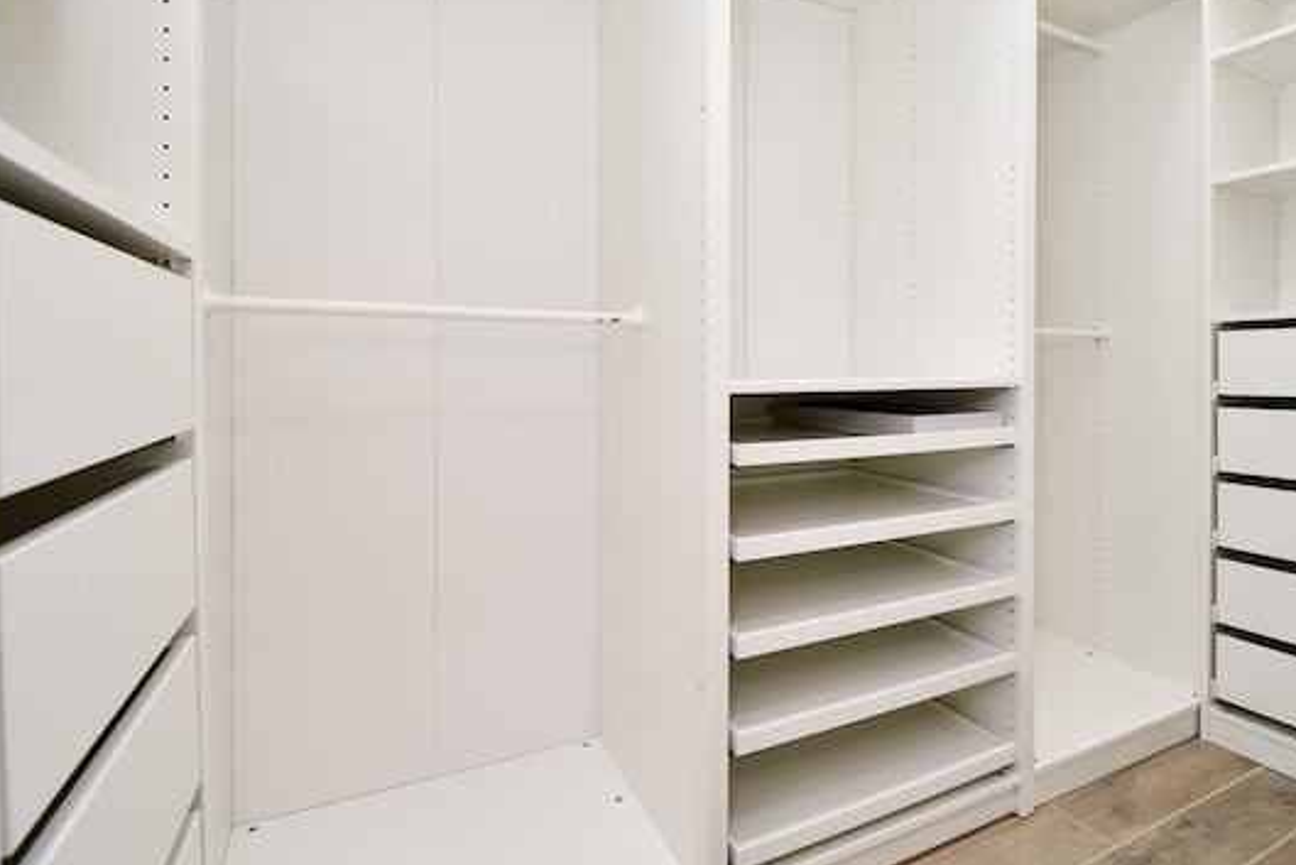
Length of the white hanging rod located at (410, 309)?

~0.78 meters.

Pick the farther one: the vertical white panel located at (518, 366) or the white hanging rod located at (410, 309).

The vertical white panel.

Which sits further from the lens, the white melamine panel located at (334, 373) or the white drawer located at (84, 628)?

The white melamine panel.

